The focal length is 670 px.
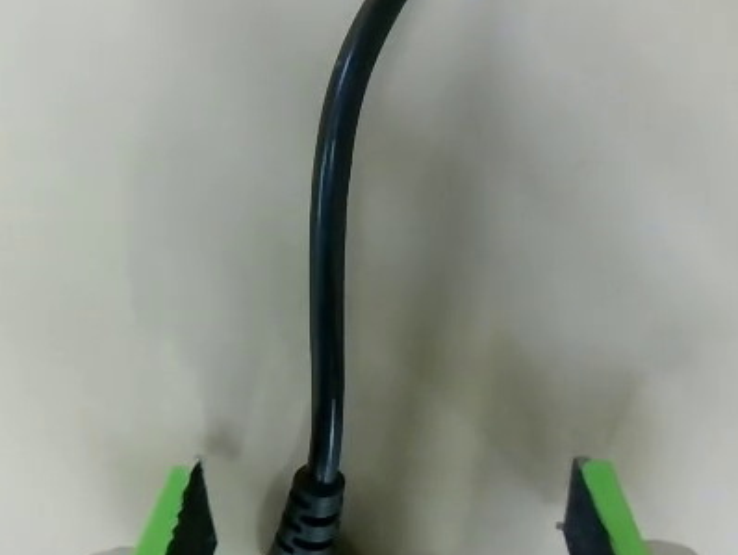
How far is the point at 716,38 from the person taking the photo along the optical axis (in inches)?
5.02

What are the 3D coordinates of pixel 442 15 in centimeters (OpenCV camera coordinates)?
(1.5, -5.5, 13.3)

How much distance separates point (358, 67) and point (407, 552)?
11.6cm

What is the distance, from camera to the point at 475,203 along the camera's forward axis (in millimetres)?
141

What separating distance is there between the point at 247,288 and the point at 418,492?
0.063 meters

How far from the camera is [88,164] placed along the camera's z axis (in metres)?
0.147

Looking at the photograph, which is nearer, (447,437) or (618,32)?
(618,32)

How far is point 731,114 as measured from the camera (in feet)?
0.429

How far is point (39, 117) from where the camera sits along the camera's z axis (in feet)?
0.478

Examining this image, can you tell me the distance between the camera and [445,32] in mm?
134

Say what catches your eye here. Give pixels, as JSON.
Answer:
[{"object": "cable", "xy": [329, 244]}]

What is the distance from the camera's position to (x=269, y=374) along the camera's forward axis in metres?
0.153

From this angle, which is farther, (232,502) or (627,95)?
(232,502)

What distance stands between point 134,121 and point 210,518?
93 millimetres

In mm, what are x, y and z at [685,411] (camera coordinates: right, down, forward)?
(75, 31, 146)

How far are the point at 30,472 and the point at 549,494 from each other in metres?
0.139

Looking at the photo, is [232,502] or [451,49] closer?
[451,49]

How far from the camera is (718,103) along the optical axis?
0.428 feet
